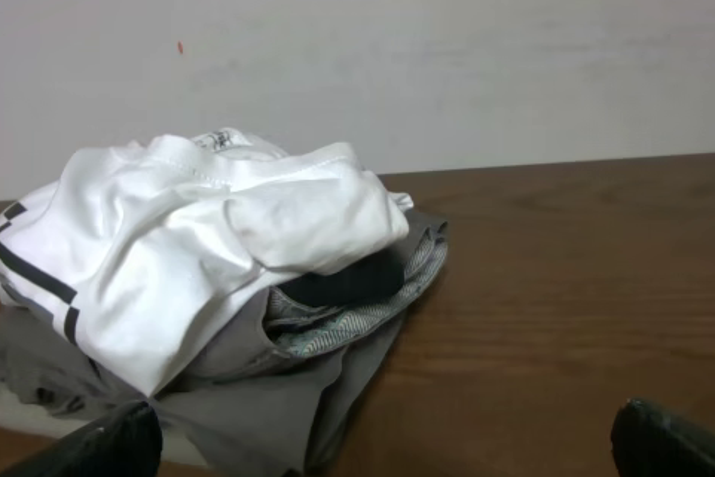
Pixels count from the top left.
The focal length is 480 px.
- Where's the white garment located at column 179, row 223 relative to the claw, left or right?
- left
- Along the gripper's forward direction, how far do the fingertips have left to the dark fabric located at column 370, row 281?
- 18.1 centimeters
- What's the horizontal offset of the dark fabric located at column 370, row 281 from the tool tip in this view?
- left by 1.0 centimeters
- How far forward until the jaws are level with the white garment located at column 179, row 223?
- 15.2 centimeters
